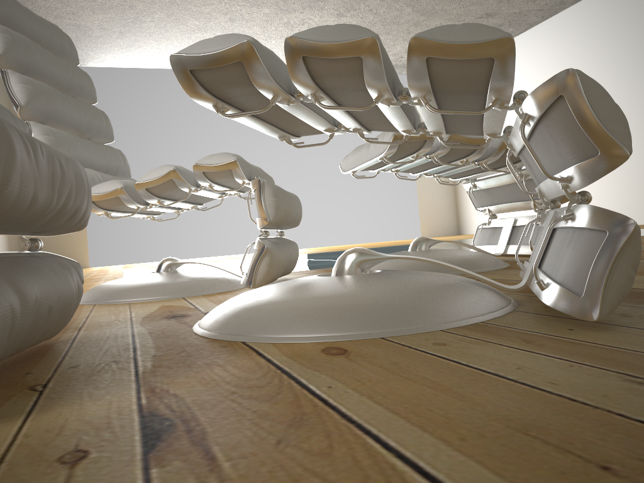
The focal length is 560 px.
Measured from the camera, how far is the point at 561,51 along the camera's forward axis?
20.7ft

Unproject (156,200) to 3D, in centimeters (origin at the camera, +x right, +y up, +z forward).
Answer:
(-47, 7, 158)

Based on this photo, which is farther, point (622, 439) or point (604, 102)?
point (604, 102)

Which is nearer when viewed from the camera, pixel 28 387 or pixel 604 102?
pixel 28 387

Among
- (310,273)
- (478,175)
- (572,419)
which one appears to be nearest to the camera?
(572,419)

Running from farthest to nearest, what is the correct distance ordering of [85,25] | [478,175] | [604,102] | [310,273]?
[85,25] > [310,273] > [478,175] > [604,102]

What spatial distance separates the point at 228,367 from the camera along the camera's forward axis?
61cm

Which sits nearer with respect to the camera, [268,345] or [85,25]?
[268,345]

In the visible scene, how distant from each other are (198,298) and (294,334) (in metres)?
0.79

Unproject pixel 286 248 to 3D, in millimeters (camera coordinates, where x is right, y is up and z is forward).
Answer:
(-109, -74, 1717)

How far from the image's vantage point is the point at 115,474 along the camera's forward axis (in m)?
0.34

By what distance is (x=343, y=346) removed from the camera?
26.2 inches

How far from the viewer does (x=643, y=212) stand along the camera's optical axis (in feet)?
18.0

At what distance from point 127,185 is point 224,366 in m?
1.05

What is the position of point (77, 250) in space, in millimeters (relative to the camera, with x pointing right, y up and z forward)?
(-2923, -309, 6670)

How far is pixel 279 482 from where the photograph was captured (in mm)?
307

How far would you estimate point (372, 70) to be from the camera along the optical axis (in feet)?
2.35

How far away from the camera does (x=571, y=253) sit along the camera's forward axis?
685 millimetres

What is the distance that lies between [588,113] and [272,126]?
1.92 feet

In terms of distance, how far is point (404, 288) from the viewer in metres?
0.81

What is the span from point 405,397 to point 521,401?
0.29 ft

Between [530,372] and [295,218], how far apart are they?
1.36 m

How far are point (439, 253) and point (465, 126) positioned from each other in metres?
0.71
